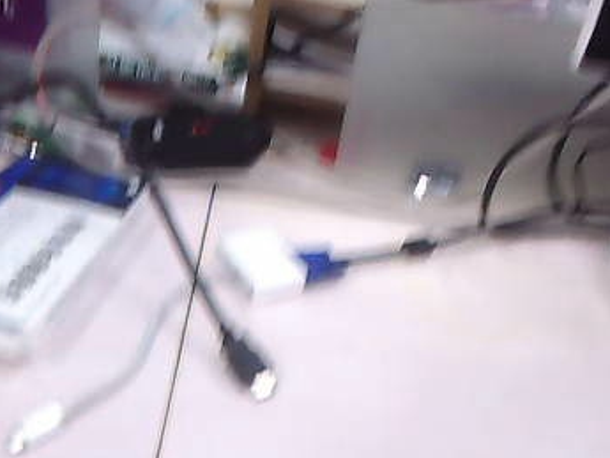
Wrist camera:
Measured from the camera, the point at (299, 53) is 69.8 cm away.
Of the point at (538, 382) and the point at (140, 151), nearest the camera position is the point at (538, 382).
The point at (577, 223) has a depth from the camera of 66.4 cm.
